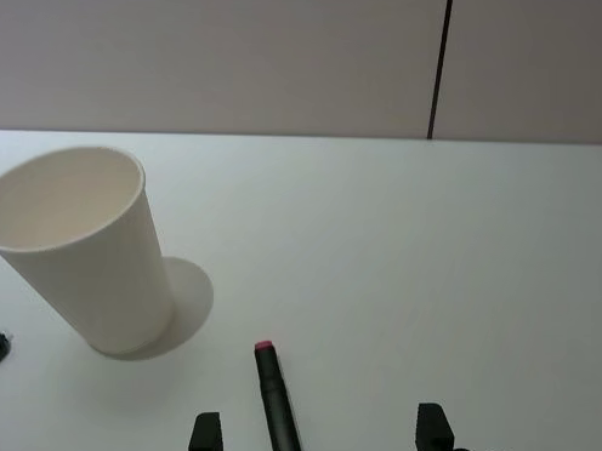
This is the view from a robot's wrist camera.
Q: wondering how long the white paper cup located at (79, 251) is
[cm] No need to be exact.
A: approx. 12 centimetres
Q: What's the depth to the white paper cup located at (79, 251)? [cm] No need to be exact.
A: approx. 23 centimetres
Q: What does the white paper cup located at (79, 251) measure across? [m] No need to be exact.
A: approx. 0.08 metres
